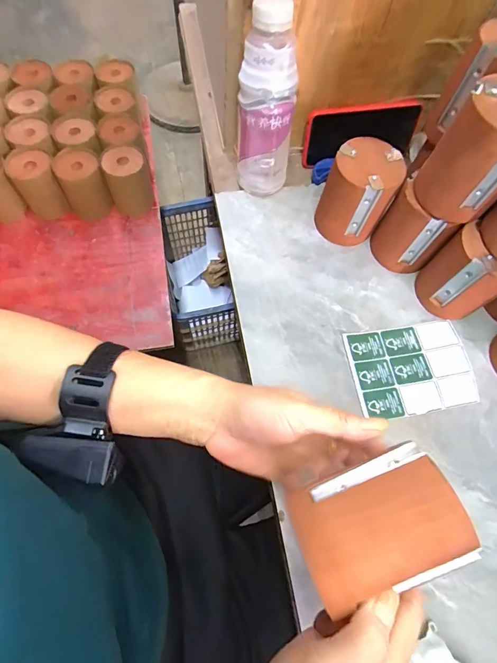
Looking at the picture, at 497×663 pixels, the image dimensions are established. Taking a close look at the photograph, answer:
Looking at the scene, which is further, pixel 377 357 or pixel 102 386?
pixel 377 357

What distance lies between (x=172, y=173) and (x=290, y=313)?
122.2 centimetres

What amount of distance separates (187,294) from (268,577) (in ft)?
2.95

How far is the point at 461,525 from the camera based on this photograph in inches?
8.45

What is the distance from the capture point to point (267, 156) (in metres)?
0.45

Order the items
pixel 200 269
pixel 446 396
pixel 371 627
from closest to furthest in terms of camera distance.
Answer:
pixel 371 627 → pixel 446 396 → pixel 200 269

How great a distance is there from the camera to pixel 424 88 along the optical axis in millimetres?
490

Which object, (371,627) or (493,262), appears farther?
(493,262)

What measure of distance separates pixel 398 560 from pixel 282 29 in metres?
0.46

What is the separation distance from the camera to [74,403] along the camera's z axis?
0.907 ft

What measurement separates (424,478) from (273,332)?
23.6 cm

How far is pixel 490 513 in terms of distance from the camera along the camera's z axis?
0.37m

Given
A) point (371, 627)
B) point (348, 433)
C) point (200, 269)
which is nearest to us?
point (371, 627)

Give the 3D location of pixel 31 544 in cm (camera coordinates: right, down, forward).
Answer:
(-11.0, 10.8, 18.7)

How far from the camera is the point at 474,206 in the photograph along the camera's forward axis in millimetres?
362

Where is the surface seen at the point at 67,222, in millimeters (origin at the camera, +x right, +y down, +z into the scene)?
(-377, -227, 770)

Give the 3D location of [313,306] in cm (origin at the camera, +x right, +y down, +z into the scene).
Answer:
(7.9, -3.0, 44.5)

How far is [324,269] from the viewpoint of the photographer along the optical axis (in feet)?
1.54

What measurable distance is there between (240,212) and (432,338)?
11.42 inches

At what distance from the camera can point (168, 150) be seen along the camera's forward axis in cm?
146.4

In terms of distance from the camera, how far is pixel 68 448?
272mm

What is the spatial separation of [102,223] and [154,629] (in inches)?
27.95
